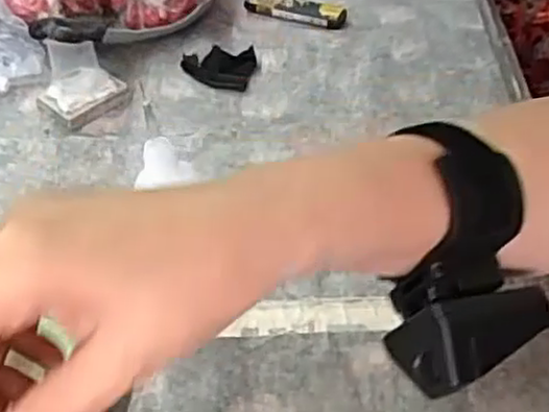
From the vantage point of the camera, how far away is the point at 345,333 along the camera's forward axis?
14.25 inches

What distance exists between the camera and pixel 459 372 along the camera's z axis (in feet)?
0.88

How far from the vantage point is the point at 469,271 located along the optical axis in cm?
28.5

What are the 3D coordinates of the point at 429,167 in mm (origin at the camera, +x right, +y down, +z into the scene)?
(56, -14, 270)

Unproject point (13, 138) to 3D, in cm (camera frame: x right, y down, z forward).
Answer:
(-16.8, -4.4, 47.4)

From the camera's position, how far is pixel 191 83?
0.51 m

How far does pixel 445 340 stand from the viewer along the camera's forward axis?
0.27 meters

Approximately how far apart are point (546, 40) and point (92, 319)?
83.0cm

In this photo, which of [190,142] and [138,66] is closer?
[190,142]

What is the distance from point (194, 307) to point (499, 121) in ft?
0.58

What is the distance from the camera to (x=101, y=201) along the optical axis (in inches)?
8.81

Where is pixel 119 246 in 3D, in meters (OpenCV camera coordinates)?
(-0.044, 0.012, 0.213)

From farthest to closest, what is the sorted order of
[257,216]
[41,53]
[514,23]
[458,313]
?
[514,23]
[41,53]
[458,313]
[257,216]

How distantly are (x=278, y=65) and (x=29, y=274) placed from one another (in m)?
0.35

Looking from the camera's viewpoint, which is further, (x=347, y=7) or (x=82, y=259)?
(x=347, y=7)

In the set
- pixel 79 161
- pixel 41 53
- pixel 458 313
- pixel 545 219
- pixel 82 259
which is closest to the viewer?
pixel 82 259

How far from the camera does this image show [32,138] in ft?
1.56

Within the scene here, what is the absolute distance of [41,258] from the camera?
201mm

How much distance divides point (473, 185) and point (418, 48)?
10.46 inches

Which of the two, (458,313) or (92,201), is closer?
(92,201)

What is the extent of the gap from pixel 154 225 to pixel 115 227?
0.48 inches

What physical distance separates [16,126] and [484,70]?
0.32 metres

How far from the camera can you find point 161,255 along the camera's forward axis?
8.53 inches
